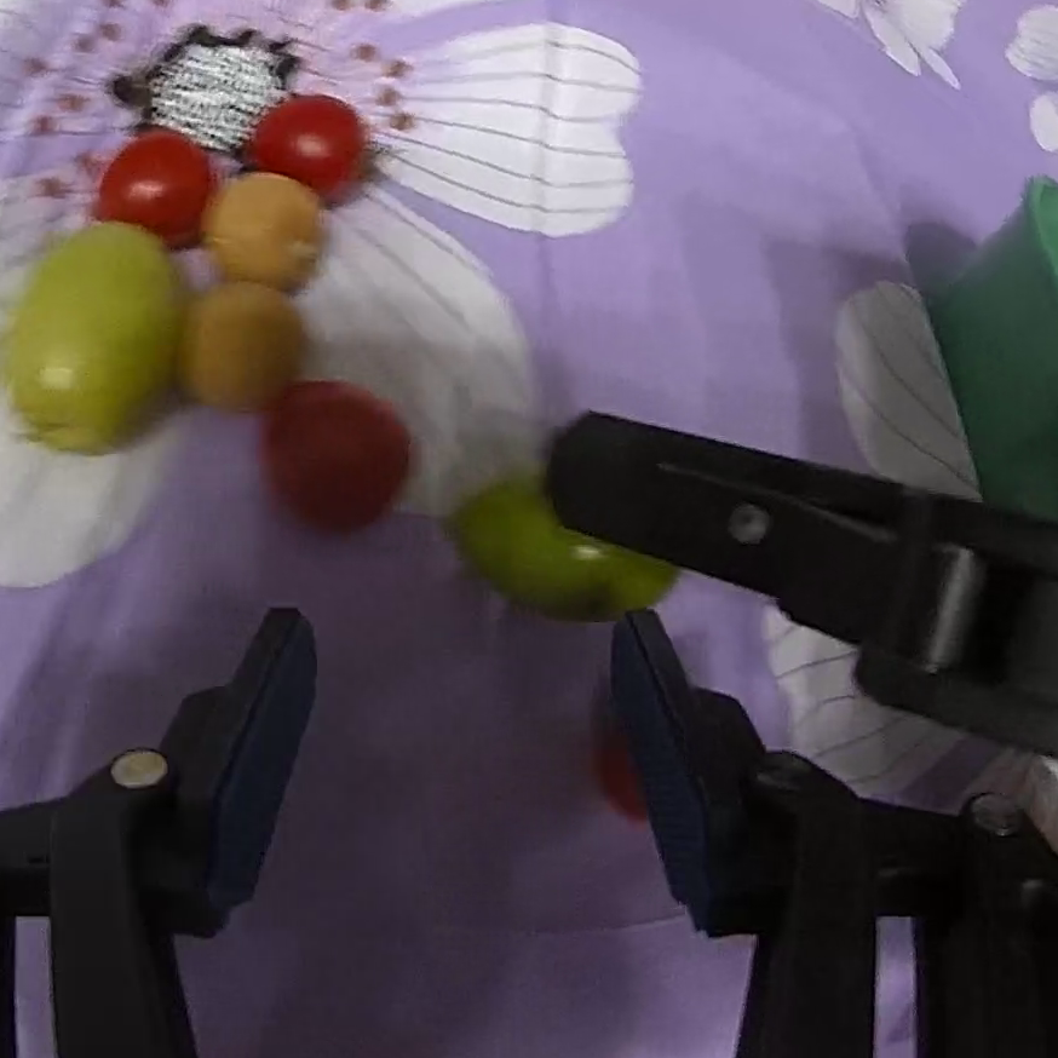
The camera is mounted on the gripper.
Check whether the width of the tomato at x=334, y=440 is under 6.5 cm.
Yes.
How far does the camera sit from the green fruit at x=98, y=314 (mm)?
113 mm.
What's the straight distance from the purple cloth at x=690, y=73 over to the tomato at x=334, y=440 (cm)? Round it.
18 cm.
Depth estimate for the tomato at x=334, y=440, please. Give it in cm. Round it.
13 cm.
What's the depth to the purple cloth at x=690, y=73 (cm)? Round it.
22 cm.
